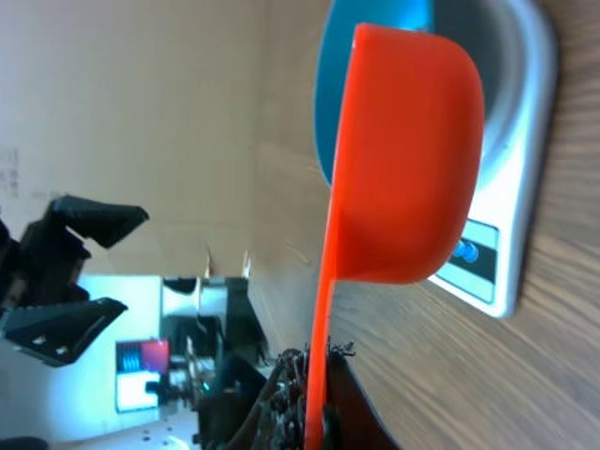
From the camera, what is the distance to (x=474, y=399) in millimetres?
298

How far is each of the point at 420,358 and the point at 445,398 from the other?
42 millimetres

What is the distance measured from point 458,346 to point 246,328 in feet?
11.393

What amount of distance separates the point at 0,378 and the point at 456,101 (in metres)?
3.675

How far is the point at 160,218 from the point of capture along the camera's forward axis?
3.372 feet

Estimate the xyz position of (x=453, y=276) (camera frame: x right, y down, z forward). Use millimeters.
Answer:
(116, 39, 301)

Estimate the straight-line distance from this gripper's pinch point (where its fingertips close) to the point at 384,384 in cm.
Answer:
36.5

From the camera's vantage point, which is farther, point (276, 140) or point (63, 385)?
point (63, 385)

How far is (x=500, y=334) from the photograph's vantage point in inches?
10.83

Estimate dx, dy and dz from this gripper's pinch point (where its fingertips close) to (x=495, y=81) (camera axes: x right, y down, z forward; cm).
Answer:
(10.6, -11.6, 12.9)

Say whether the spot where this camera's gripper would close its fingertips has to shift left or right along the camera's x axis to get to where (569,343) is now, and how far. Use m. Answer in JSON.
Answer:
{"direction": "right", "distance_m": 0.151}

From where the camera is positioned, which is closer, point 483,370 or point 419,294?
point 483,370

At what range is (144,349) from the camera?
3.072 meters

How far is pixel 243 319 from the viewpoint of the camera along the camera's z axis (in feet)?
12.034

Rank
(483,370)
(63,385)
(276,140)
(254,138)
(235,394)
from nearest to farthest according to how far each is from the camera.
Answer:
(483,370) < (235,394) < (276,140) < (254,138) < (63,385)

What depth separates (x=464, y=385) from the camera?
0.308 meters

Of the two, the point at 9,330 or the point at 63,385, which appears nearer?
the point at 9,330

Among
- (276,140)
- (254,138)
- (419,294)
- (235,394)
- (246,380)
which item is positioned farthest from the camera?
(246,380)

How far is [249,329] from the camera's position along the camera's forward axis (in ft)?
11.936

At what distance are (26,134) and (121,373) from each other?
2583 millimetres

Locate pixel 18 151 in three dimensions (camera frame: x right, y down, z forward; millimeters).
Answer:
(-597, -155, 889)

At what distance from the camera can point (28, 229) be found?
368 millimetres

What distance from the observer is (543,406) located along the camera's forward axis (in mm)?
240

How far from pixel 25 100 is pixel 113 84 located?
6.79 inches

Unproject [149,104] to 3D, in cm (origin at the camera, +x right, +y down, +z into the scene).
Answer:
(-34.0, -27.4, 93.8)

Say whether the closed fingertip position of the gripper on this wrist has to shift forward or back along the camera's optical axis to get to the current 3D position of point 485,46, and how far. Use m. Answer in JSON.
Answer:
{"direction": "forward", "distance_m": 0.122}

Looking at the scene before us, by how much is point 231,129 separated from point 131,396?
2774 millimetres
